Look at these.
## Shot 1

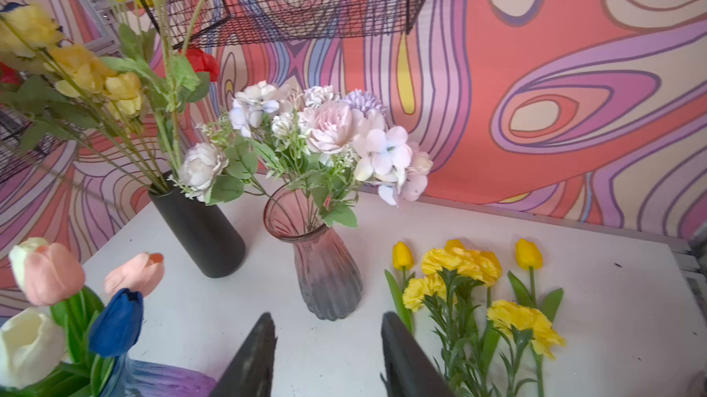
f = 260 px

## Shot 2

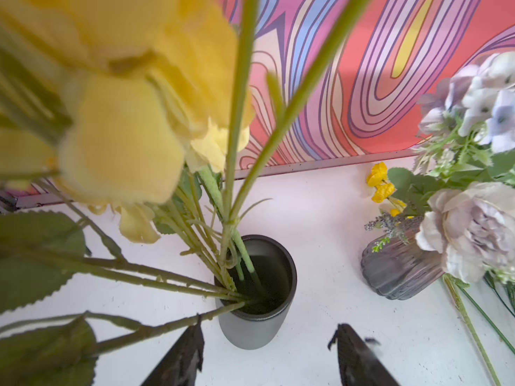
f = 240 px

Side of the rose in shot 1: left.
